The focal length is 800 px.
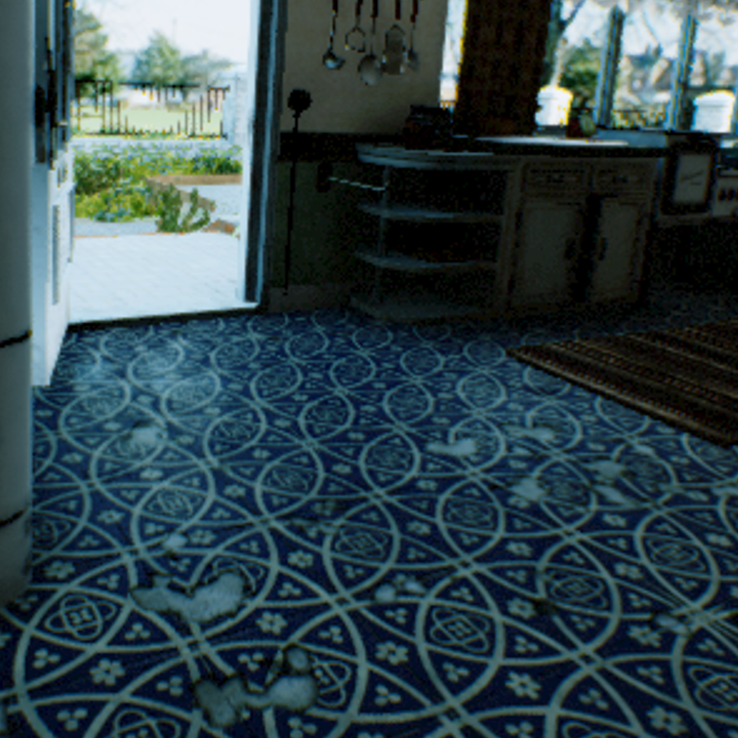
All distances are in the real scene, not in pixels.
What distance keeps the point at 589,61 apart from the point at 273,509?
79.0 meters

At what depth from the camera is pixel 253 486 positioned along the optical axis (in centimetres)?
286

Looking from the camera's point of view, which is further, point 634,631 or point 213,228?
point 213,228

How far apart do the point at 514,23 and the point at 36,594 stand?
4635 millimetres

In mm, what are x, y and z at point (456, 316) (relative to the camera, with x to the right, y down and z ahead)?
(492, -345, 4898)

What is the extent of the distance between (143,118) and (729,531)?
146 ft

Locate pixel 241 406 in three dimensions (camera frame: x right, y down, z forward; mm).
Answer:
(-574, 147, 3517)

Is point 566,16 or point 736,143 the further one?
point 566,16

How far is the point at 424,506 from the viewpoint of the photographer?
2884 millimetres

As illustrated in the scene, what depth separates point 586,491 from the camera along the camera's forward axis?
3143 millimetres

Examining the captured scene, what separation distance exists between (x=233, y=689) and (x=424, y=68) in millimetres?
4151

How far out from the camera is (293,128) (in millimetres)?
4638

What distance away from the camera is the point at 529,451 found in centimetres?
342

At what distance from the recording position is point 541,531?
9.27 ft

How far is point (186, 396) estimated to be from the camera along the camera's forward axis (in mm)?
3553

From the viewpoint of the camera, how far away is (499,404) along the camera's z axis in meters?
3.89

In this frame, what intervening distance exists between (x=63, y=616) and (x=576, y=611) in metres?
1.39

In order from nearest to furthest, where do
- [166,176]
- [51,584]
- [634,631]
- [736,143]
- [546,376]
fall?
[51,584] < [634,631] < [546,376] < [736,143] < [166,176]

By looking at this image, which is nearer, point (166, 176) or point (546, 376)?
point (546, 376)

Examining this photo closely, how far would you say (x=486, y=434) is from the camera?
11.6 ft

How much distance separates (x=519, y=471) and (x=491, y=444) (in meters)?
0.24

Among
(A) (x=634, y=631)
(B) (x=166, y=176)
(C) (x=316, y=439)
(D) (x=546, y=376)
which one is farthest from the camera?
(B) (x=166, y=176)

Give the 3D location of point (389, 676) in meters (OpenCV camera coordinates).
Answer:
(0.03, 0.72, 2.08)
